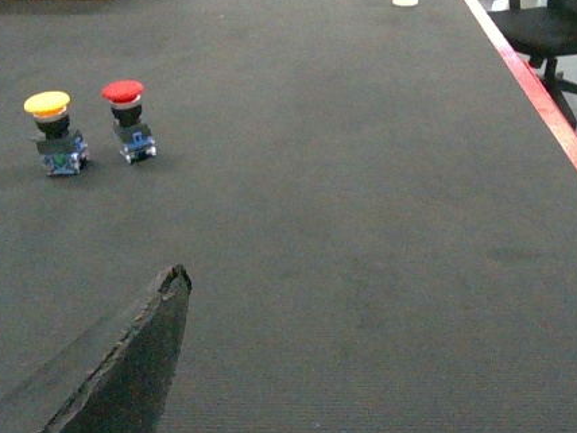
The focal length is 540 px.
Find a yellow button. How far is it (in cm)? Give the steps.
Position in the image: (45, 104)
Edges: (24, 103), (68, 103)
Size in the image = 68 - 24 = 44 px
Real size ~ 4.1 cm
Distance from the camera = focal length * real size / size in the image = 540 * 4.1 / 44 = 50.3 cm
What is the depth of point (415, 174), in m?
0.557
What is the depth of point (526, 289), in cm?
41.2
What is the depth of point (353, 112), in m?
0.687
